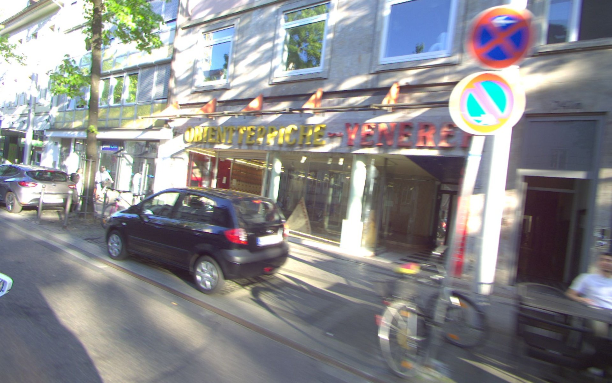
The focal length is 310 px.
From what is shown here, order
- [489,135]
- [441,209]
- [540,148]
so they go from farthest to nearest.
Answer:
[441,209] → [540,148] → [489,135]

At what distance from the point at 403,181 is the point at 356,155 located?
5.58 metres

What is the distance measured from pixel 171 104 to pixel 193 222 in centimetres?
1025

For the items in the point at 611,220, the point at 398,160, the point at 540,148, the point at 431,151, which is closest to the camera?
the point at 611,220

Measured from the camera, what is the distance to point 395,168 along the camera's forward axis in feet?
34.2

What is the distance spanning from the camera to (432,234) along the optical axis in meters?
13.1

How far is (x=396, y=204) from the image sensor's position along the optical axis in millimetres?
13929

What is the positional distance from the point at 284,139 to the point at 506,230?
6544mm

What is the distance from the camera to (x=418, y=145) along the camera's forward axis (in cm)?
780

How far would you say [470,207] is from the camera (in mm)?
7136

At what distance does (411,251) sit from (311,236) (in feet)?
11.7

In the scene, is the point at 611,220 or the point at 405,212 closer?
the point at 611,220

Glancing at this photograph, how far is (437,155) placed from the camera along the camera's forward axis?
7.60 m

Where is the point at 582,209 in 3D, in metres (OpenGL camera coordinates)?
(6.83, -0.21, -7.82)

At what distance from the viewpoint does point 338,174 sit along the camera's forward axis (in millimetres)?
15686

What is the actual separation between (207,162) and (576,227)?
1301 centimetres

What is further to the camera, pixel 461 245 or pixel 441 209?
pixel 441 209

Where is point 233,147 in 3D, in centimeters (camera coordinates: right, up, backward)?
(-266, 181, -1131)

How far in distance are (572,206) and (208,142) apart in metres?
12.0

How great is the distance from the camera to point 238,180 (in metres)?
15.7

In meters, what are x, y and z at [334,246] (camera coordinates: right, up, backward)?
(0.79, -1.28, -9.02)

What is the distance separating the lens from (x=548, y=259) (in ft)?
40.0

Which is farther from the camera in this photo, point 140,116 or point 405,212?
point 140,116
